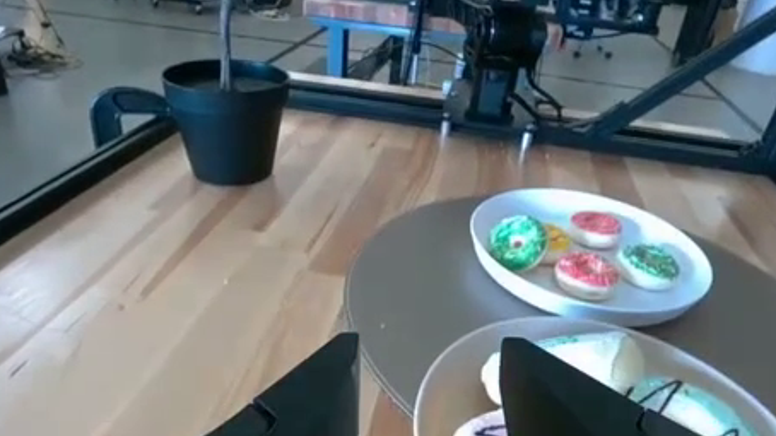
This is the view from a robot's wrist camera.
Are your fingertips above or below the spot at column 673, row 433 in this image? above
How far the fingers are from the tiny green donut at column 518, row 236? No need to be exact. ~35 centimetres
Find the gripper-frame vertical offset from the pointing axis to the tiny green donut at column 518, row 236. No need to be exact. 7 centimetres down
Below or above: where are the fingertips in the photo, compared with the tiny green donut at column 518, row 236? below
